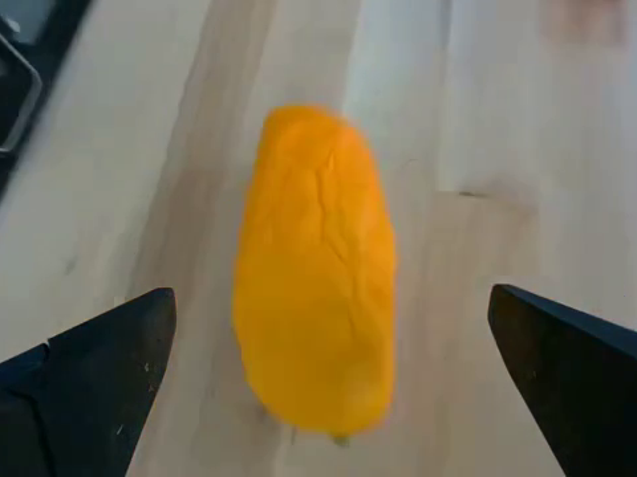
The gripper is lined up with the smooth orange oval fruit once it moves 0.7cm left and 0.2cm up.
